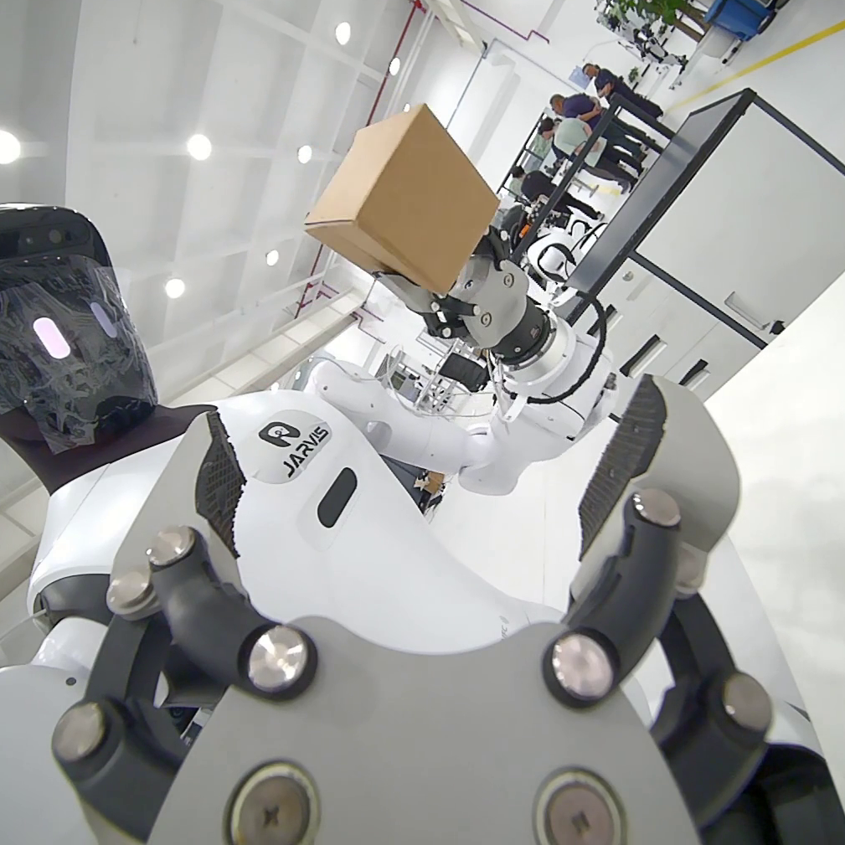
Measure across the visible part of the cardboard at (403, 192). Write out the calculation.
Actual size ~ 10.2 cm
Edge pixels: (345, 157), (479, 238)
Size in the image = sqrt((479 - 345)**2 + (238 - 157)**2) = 157 px
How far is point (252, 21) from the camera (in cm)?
384.1
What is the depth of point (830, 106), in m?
2.15
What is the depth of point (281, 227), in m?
5.79
